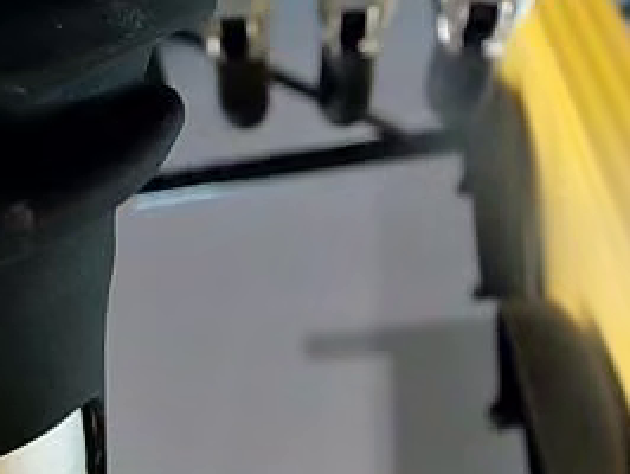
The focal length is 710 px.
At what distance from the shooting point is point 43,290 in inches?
2.63

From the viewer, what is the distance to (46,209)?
0.194 feet

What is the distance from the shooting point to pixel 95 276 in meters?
0.073

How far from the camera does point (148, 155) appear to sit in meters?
0.069

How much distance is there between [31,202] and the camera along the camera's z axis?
5.8cm

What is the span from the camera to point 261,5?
15.4 cm

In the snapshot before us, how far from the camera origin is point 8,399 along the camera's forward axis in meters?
0.069

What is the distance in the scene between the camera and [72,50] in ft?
0.185
